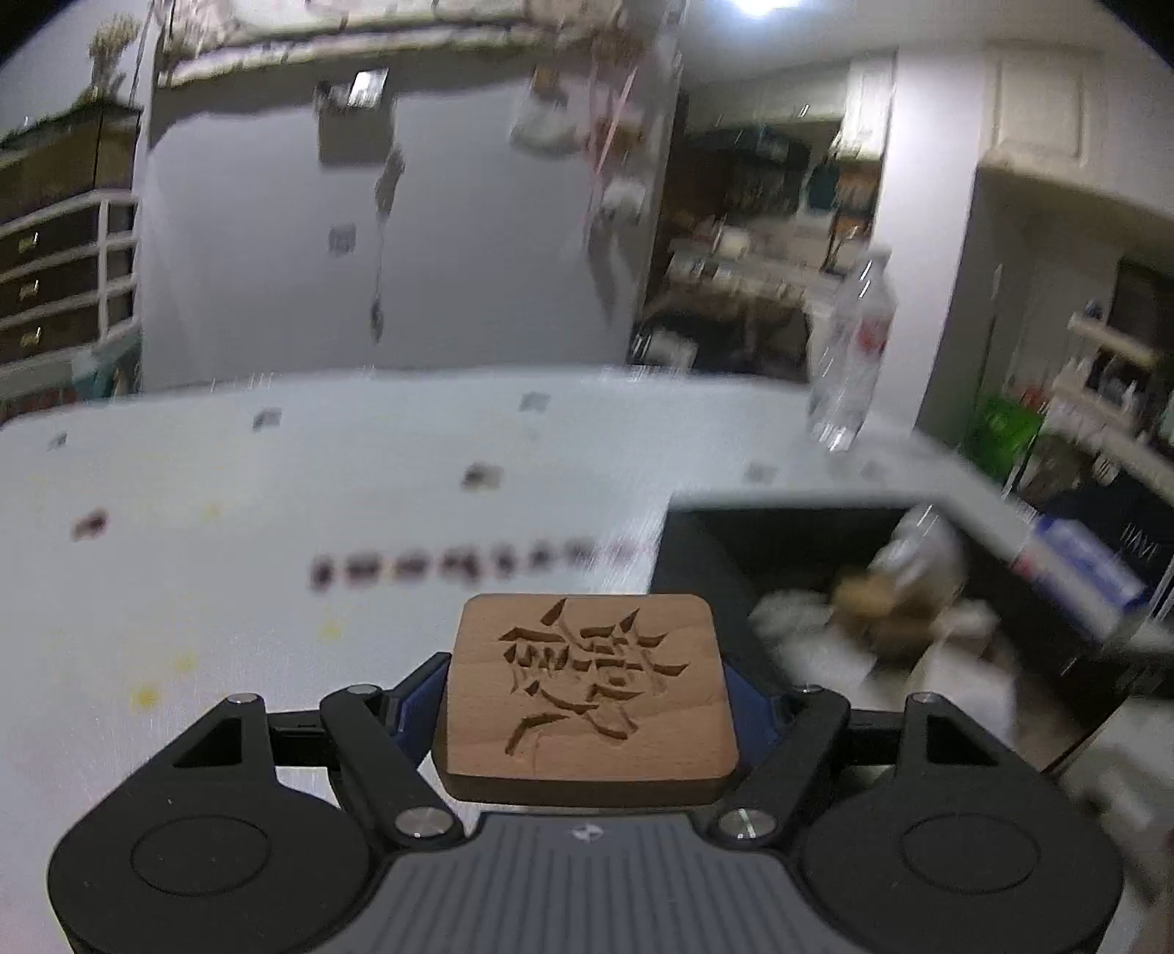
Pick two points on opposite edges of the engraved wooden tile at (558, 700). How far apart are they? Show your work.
True size ≈ 6.1 cm
Endpoints: (445, 700), (727, 700)
Apparent size = 727 - 445 = 282 px
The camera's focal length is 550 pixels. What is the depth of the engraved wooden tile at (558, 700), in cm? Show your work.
Depth = focal length · true size / apparent size = 550 · 6.1 / 282 = 11.9 cm
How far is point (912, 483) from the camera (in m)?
0.499
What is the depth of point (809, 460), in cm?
50.2
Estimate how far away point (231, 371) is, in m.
0.948
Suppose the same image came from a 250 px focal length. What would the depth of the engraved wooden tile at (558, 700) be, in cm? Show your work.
Depth = focal length · true size / apparent size = 250 · 6.1 / 282 = 5.4 cm
